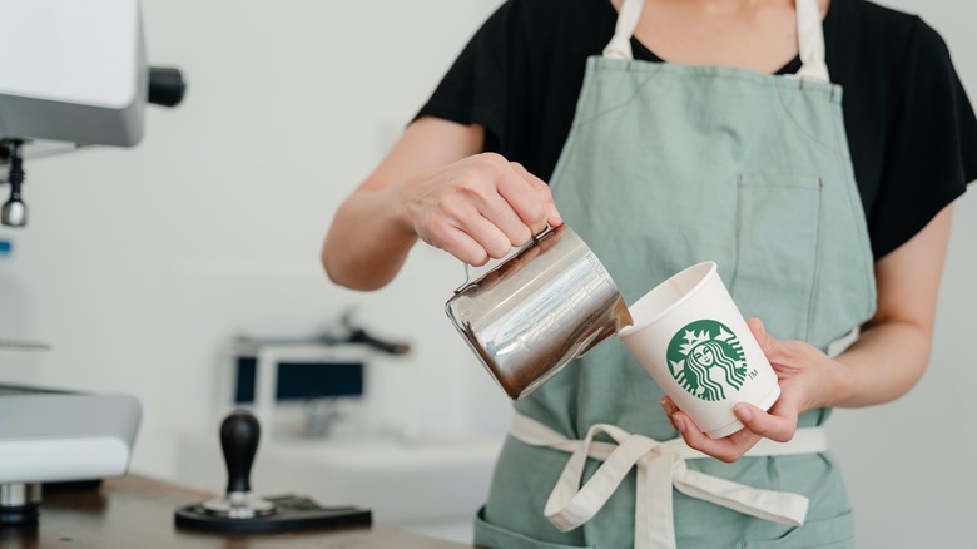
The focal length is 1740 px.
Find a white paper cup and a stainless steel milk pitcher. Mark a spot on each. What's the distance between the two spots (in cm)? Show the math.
White paper cup: at (700, 349), depth ~ 114.2 cm
Stainless steel milk pitcher: at (539, 311), depth ~ 112.2 cm
Offset across the image ~ 11.0 cm
Depth offset = 114.2 - 112.2 = 2.0 cm
Distance = sqrt(offset across the image**2 + depth offset**2) = sqrt(11.0**2 + 2.0**2) = 11.2 cm
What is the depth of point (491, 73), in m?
1.46
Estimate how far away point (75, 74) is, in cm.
121.3
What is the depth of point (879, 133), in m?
1.48
